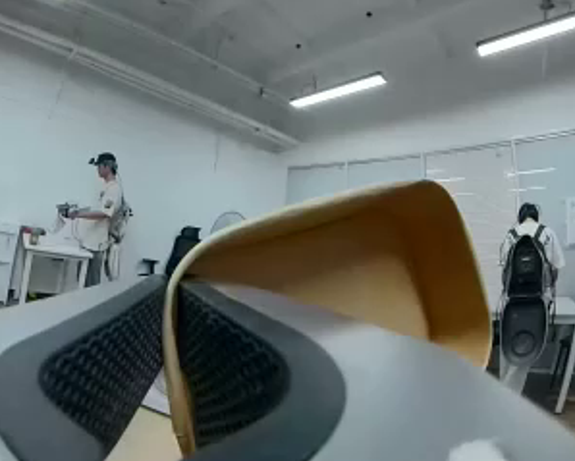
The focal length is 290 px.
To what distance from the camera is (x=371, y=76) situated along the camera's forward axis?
294.0cm

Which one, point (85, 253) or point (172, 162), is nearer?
point (85, 253)

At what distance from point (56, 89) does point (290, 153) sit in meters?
4.004

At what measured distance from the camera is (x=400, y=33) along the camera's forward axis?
3085 millimetres

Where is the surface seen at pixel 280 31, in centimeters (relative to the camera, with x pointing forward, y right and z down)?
(336.9, 7.0, -257.3)

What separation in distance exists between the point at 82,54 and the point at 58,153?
1.182 metres

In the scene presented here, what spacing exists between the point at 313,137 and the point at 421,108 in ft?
5.952

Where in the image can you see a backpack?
[521, 274]

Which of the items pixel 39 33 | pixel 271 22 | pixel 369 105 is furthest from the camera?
pixel 369 105

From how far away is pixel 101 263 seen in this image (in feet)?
8.122

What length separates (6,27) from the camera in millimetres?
1459

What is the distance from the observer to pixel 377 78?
2.925 metres

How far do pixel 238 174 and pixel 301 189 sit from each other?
115.5 centimetres

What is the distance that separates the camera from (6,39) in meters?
1.745

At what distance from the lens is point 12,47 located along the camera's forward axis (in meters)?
1.824

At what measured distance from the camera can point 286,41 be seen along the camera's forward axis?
3.593m

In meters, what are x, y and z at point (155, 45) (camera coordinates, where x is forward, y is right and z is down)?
(3.158, -1.694, -2.514)

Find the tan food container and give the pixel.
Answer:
(371,253)
